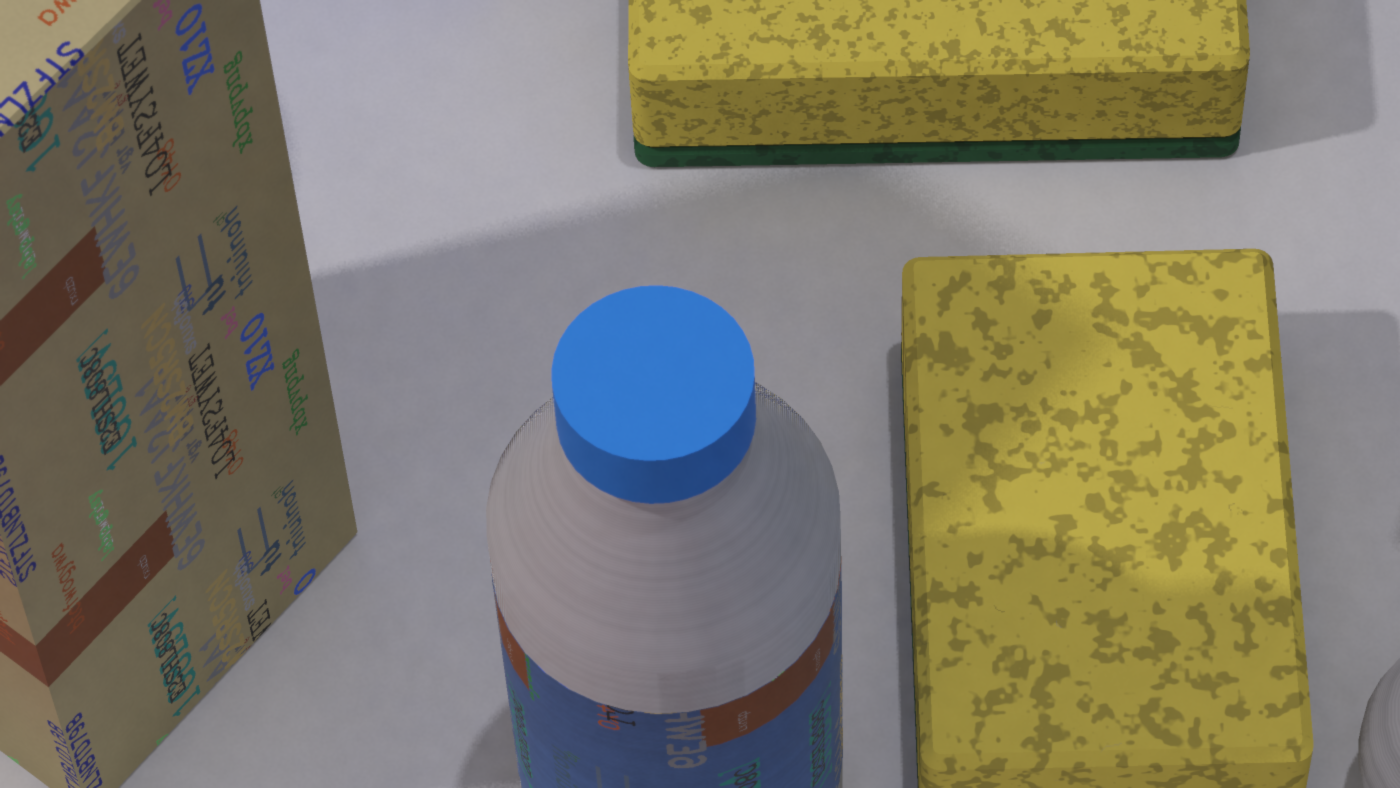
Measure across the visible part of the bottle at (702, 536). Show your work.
True size ≈ 5.4 cm
Opposite edges: (487, 538), (840, 535)
Size in the image = √((840 - 487)² + (538 - 535)²) = 353 px
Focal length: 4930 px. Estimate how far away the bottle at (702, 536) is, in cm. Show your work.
Depth = focal length · true size / size in the image = 4930 · 5.4 / 353 = 75.4 cm
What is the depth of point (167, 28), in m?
0.714
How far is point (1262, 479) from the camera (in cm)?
84.0
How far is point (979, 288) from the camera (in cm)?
86.1
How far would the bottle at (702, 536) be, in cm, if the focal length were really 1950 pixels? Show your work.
Depth = focal length · true size / size in the image = 1950 · 5.4 / 353 = 29.8 cm
